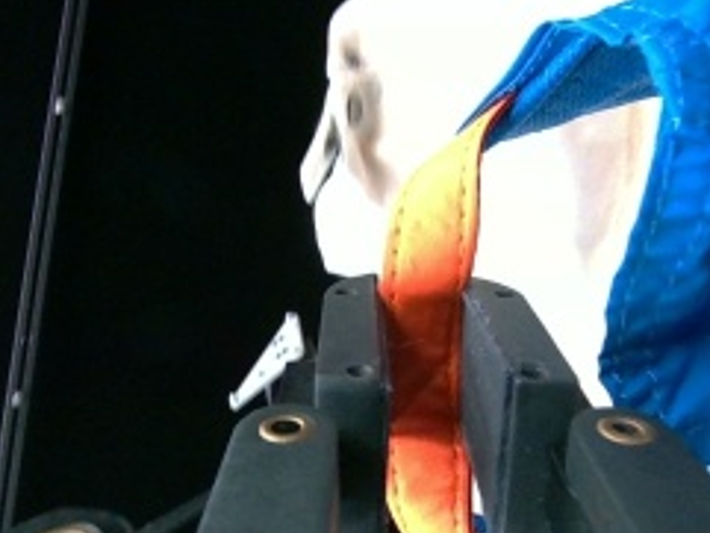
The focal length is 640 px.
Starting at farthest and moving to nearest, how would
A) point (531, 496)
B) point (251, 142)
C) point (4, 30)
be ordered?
point (251, 142)
point (4, 30)
point (531, 496)

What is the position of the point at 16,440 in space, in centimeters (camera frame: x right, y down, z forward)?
(-58.8, 30.3, 110.6)

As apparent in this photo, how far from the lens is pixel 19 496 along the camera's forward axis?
1111 mm

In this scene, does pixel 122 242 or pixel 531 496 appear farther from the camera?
pixel 122 242

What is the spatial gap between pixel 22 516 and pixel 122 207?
1.891 feet

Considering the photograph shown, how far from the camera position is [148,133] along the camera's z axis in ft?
4.017

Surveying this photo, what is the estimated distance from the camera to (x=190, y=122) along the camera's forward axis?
1.259 meters

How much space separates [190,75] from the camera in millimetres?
1263

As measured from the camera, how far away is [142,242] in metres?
1.214

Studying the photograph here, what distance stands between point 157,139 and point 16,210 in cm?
28.0

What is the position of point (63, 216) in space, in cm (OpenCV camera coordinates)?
(-52.3, -8.9, 115.7)

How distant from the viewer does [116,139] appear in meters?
1.200

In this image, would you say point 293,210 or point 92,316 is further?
point 293,210

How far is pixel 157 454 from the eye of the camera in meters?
1.215

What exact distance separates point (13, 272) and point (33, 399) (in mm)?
225

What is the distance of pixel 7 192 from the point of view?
3.672 ft

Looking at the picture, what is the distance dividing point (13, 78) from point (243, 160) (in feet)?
1.391

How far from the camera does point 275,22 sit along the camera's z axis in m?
1.340

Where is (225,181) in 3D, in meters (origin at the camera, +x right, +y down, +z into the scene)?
(-0.257, -0.169, 1.284)

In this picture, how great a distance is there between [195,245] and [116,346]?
239mm

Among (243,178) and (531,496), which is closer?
(531,496)

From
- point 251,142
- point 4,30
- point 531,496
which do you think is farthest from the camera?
point 251,142

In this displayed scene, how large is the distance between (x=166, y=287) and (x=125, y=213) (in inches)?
6.15
